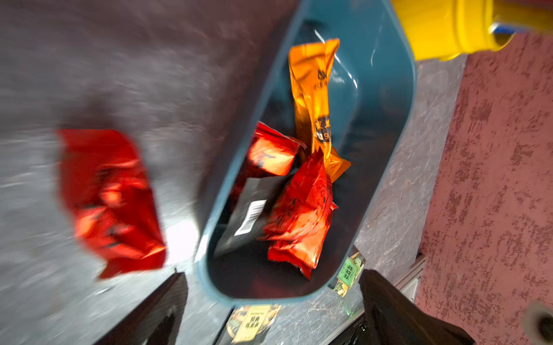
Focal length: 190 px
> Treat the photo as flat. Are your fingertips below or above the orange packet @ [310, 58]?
In the photo, the fingertips are below the orange packet @ [310, 58].
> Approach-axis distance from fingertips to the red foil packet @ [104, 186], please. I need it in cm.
About 3.2 cm, forward only.
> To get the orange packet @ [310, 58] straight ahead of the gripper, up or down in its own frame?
You'd move up.
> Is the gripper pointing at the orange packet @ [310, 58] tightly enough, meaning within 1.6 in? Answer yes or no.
No.
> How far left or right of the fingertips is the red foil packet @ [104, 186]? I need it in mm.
Approximately 96 mm to the left.
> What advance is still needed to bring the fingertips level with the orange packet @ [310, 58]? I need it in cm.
About 12.4 cm.
